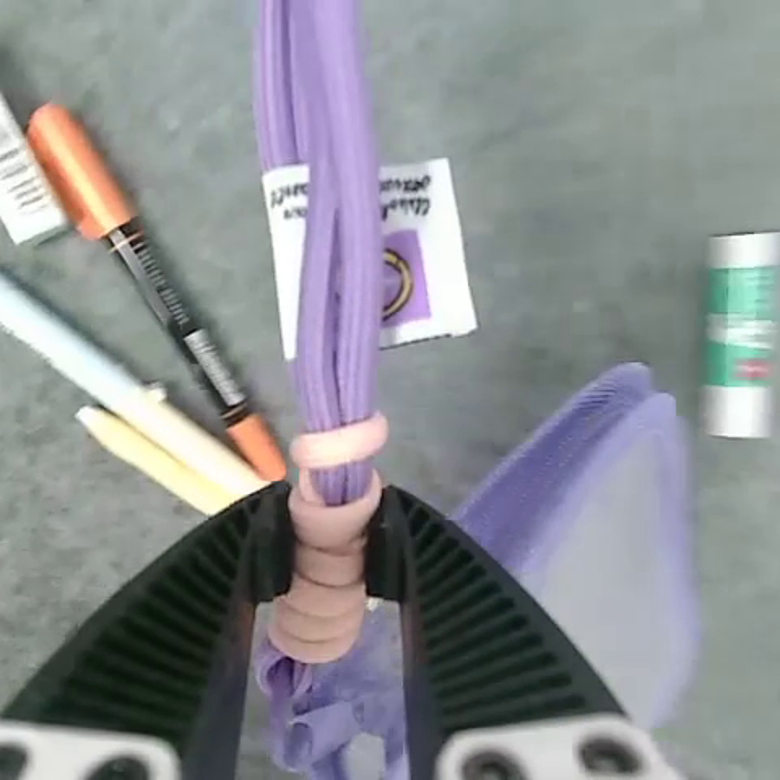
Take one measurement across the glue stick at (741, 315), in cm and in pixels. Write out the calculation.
True size ≈ 8.4 cm
Edges: (736, 438), (745, 233)
Size in the image = √((745 − 736)² + (438 − 233)²) = 205 px
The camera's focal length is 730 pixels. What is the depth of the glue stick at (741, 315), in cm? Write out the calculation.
Distance from the camera = focal length × true size ÷ size in the image = 730 × 8.4 ÷ 205 = 29.9 cm
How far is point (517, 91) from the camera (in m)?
0.272
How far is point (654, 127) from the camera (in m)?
0.288
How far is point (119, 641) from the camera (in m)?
0.089
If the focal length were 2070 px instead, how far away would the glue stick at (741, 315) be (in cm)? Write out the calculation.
Distance from the camera = focal length × true size ÷ size in the image = 2070 × 8.4 ÷ 205 = 84.8 cm
